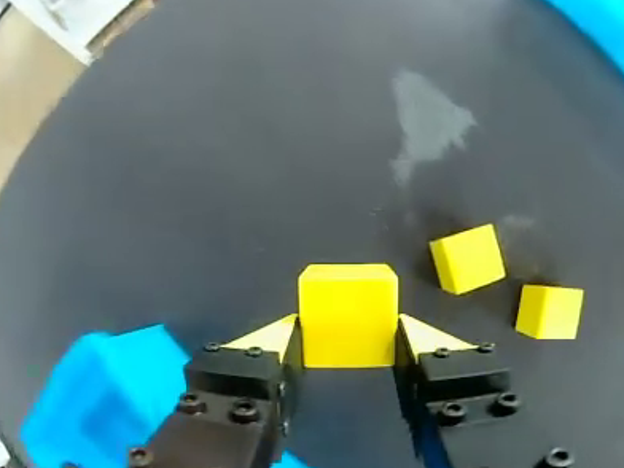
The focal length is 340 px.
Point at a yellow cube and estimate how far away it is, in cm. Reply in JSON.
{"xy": [349, 314], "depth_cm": 10.4}
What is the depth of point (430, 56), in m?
0.215
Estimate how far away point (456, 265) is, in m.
0.161
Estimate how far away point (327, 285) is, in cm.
10.4
